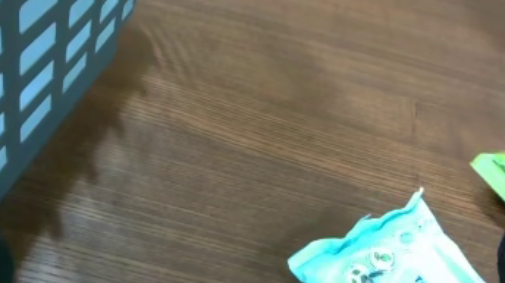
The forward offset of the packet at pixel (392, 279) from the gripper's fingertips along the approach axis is 9 cm.
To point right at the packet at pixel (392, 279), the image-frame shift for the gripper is down.
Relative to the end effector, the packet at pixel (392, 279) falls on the right.
